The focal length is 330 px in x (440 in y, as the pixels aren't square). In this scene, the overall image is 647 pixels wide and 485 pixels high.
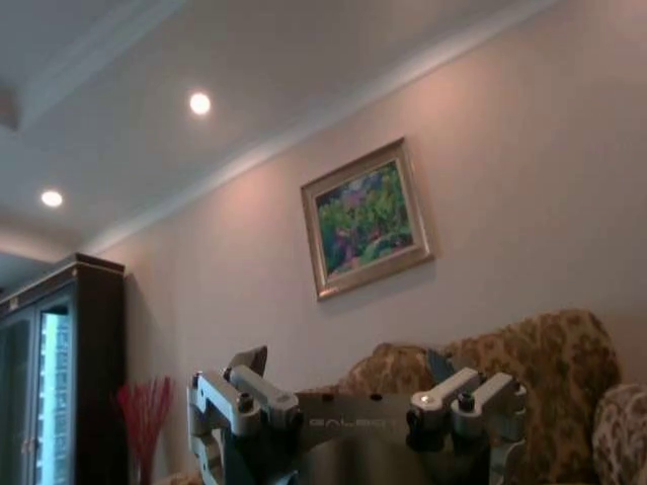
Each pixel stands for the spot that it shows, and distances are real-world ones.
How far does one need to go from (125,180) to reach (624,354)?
3.484 meters

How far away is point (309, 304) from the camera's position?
2.264 metres

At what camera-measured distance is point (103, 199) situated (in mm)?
2945

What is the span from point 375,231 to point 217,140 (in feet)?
4.586

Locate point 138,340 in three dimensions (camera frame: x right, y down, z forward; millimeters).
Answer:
(-1573, 625, 2781)

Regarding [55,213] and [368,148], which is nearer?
[368,148]

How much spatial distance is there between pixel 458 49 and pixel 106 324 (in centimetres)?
310.4

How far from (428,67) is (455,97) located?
0.255m

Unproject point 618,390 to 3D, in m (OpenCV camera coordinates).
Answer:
(1.163, 0.438, 1.267)

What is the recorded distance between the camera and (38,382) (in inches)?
100.72

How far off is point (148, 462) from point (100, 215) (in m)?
1.797

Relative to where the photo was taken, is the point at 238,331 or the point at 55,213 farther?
the point at 55,213

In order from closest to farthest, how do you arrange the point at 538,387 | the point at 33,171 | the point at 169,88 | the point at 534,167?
1. the point at 538,387
2. the point at 534,167
3. the point at 169,88
4. the point at 33,171

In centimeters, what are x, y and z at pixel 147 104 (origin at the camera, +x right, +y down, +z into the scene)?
(-120.0, -70.4, 224.8)

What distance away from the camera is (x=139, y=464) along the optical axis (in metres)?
2.289

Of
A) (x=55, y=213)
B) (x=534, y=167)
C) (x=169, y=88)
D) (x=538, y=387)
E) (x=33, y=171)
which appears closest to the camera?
(x=538, y=387)

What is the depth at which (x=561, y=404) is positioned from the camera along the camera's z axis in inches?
53.55

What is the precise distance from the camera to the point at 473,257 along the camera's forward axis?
193.8cm

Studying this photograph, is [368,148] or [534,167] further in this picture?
[368,148]

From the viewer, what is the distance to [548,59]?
1952mm

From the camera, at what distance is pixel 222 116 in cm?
246.6

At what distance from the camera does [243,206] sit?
2.631 m

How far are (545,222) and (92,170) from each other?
3214 millimetres
